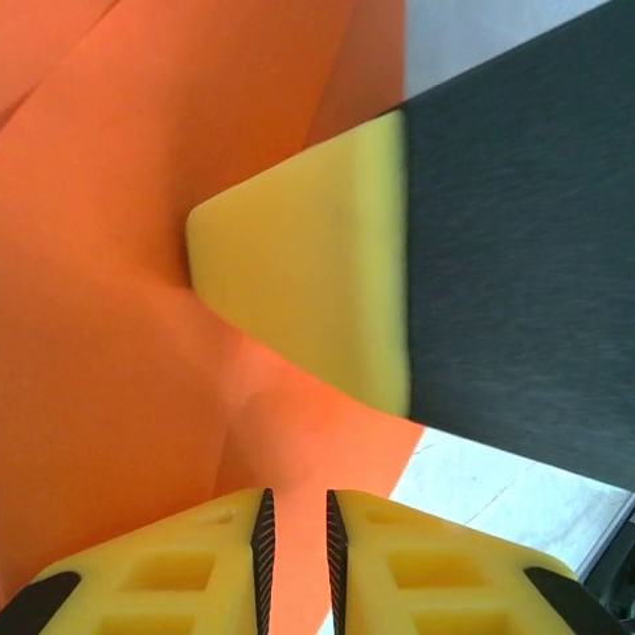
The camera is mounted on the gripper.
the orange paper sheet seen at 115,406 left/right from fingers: 28 mm left
